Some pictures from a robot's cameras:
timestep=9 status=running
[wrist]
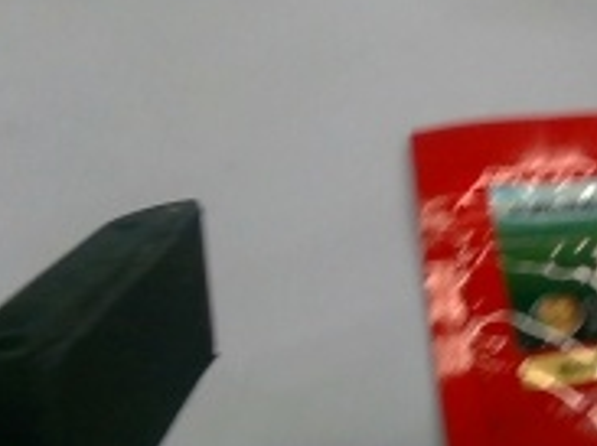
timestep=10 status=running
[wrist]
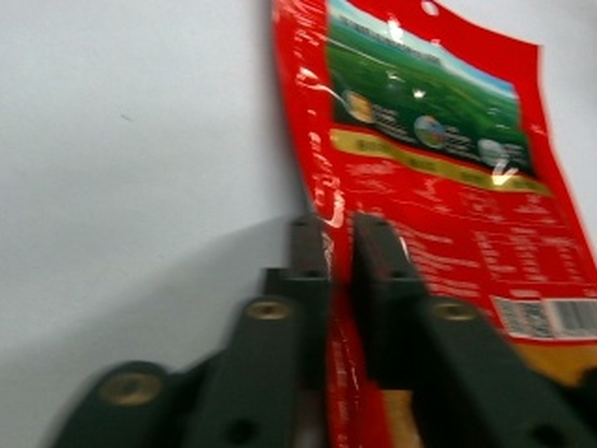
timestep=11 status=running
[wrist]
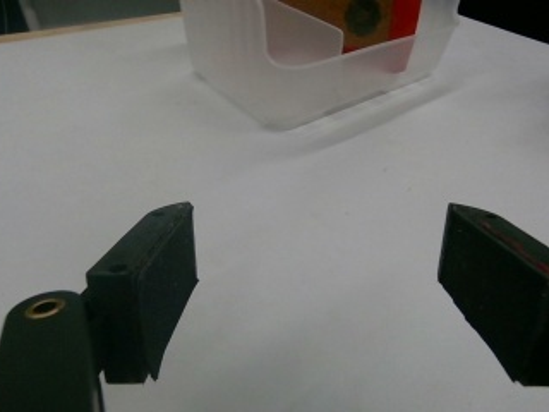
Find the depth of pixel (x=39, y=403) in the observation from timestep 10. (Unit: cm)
Approximately 8.0 centimetres.
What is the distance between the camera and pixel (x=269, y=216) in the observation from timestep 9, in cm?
Approximately 22.5 centimetres.
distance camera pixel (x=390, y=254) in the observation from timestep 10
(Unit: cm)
Approximately 8.4 centimetres.
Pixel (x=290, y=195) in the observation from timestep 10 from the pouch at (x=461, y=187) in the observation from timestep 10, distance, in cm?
Approximately 7.6 centimetres.
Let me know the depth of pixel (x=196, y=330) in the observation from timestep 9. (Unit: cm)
Approximately 9.7 centimetres.
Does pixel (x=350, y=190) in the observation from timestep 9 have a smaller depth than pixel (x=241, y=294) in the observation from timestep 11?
No.
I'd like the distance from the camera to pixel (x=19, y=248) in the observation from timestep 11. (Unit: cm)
Approximately 18.4 centimetres.
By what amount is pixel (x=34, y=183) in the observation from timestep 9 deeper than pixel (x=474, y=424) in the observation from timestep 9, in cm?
Approximately 7.7 centimetres.
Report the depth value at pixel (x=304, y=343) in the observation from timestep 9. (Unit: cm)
Approximately 19.5 centimetres.
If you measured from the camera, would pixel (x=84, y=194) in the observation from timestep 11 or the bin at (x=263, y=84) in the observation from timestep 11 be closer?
Pixel (x=84, y=194) in the observation from timestep 11.
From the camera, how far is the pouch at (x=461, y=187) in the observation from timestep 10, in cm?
Approximately 15.7 centimetres.
